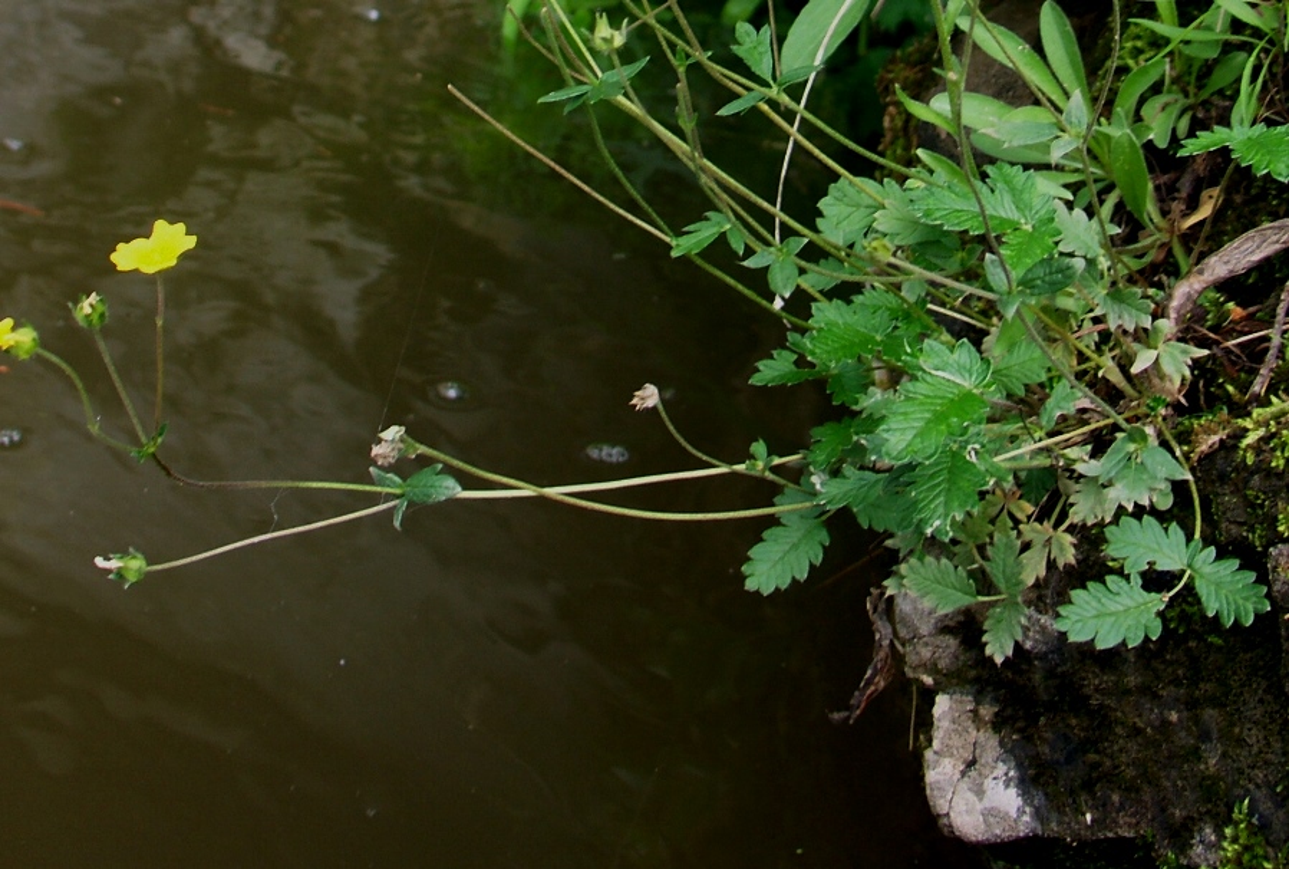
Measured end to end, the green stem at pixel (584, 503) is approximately 11.7 centimeters.
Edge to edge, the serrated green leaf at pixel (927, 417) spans 1.8 centimeters.
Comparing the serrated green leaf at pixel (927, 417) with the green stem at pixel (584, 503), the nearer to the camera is the serrated green leaf.
